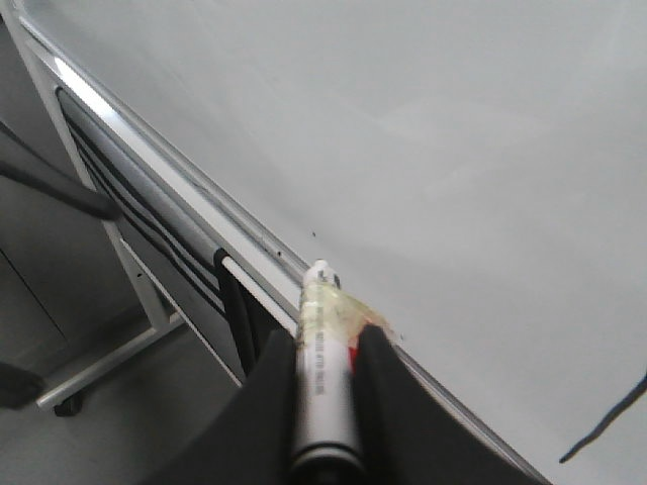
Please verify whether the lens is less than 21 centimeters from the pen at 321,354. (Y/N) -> Y.
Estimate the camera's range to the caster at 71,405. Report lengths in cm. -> Looks like 118.3 centimeters.
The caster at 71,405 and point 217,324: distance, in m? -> About 0.793 meters.
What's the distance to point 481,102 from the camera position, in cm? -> Point 481,102 sits about 16.2 centimeters away.
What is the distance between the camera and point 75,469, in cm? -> 111.3 centimeters.
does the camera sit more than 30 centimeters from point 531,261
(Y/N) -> N.
